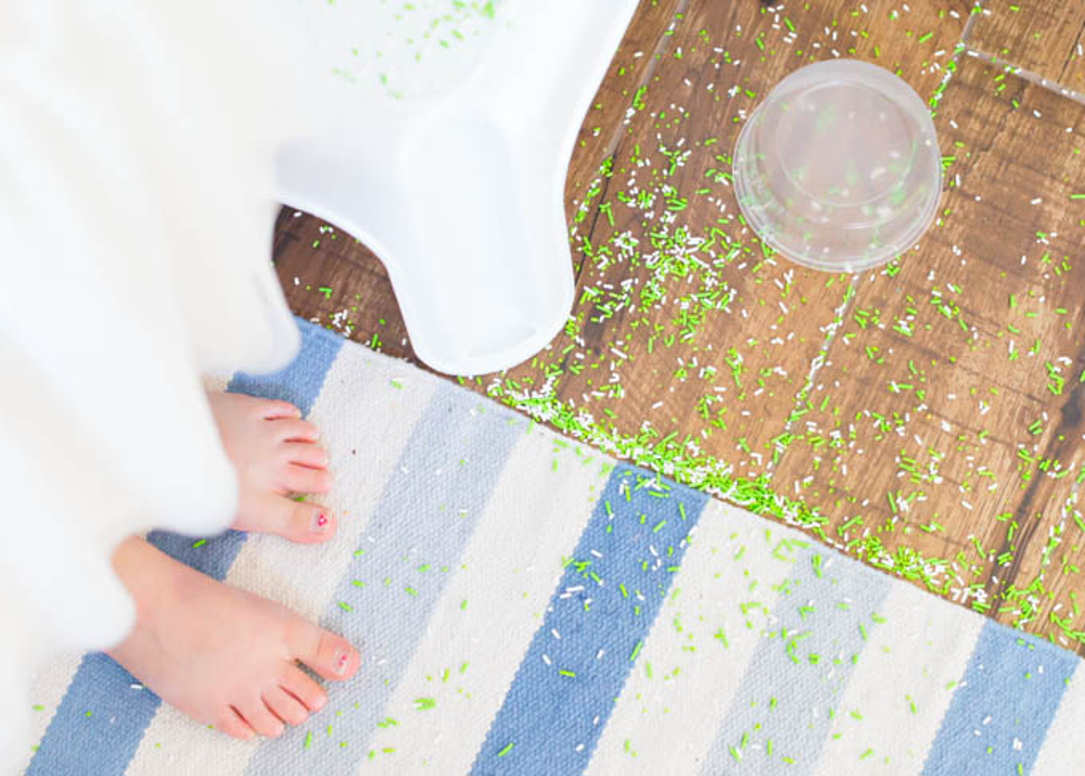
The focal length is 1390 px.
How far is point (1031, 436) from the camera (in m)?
0.762
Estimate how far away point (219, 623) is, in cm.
73.2
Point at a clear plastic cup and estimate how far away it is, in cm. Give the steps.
Location: (840, 166)
Edge pixels: (806, 265), (873, 66)
Apparent size = √((873 − 806)² + (265 − 66)²) = 210 px
Actual size ≈ 11.5 cm
Distance from the camera = focal length × actual size ÷ apparent size = 1390 × 11.5 ÷ 210 = 76.1 cm
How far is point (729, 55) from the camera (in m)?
0.775
